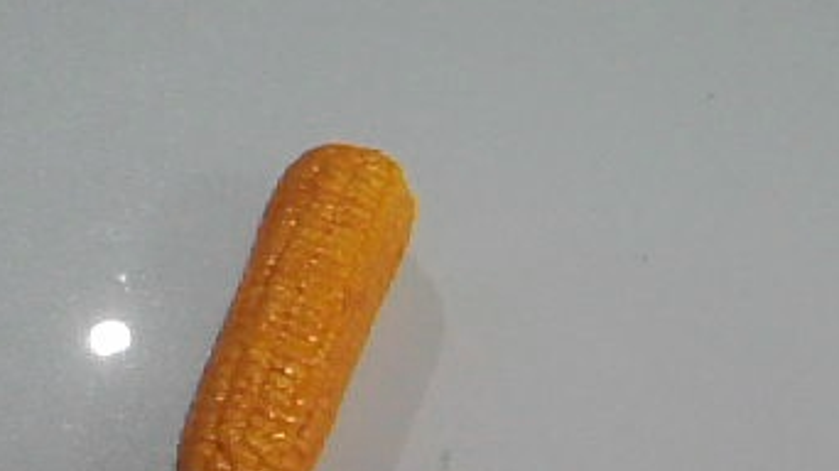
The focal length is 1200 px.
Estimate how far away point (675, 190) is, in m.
0.441
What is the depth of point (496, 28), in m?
0.473
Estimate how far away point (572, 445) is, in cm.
38.4
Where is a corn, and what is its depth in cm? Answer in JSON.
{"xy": [337, 214], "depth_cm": 36.2}
